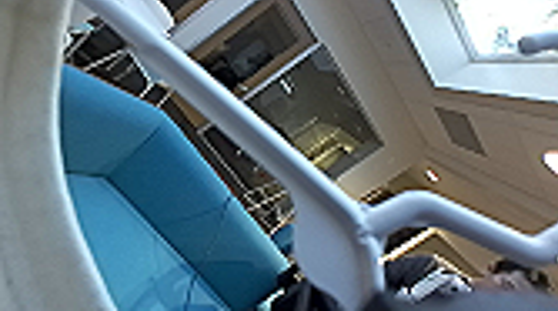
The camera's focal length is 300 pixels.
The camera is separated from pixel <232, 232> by 130.3 centimetres.
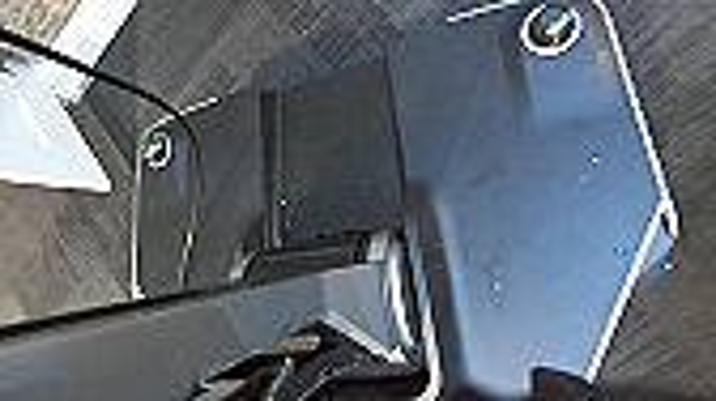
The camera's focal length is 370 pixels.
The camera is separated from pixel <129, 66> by 99.6 centimetres.
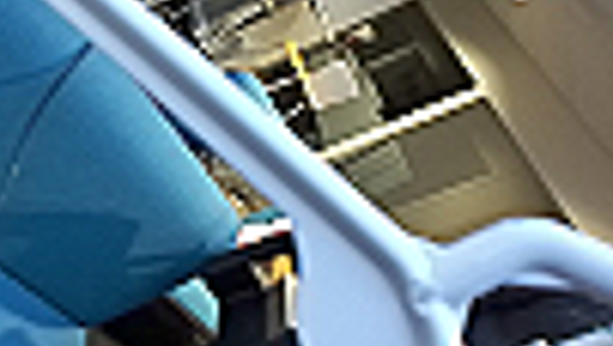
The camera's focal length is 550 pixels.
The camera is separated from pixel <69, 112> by 67.5 centimetres.
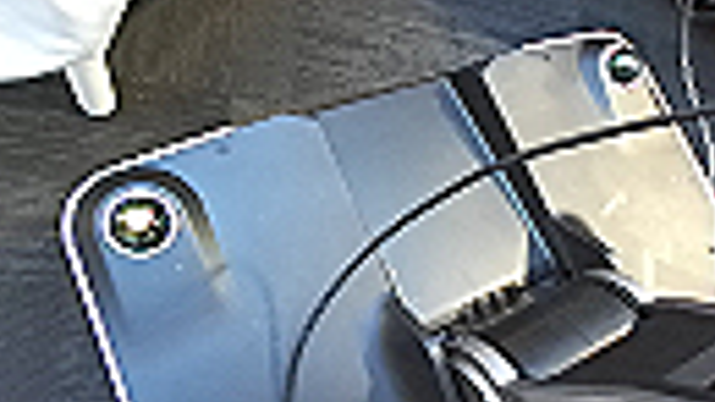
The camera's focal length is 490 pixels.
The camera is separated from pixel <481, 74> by 55.1 centimetres.
